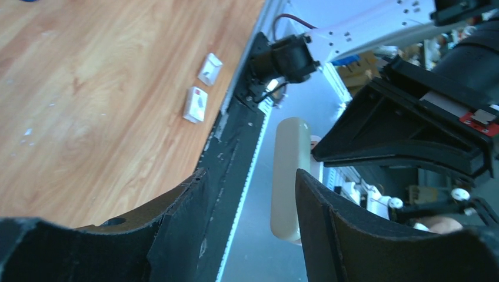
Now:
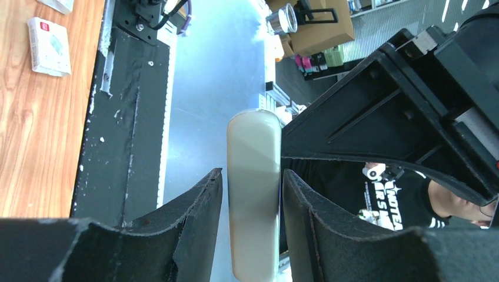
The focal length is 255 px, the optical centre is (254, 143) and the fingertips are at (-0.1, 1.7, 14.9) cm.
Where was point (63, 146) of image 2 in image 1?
[183, 169]
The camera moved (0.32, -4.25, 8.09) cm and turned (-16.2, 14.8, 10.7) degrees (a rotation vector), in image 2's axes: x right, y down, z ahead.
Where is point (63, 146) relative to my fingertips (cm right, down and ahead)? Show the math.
In image 1: (183, 169)
Lens distortion: too large to triangulate
Depth ≈ 29.0 cm
Right of the camera ≈ -22.0 cm
Down from the camera ≈ 0.4 cm
Offset = (right, down, depth) - fingertips = (-22.0, 0.4, 29.0) - (-0.1, 1.7, 14.9) = (-21.9, -1.3, 14.1) cm
Is that point where the fingertips would close? no
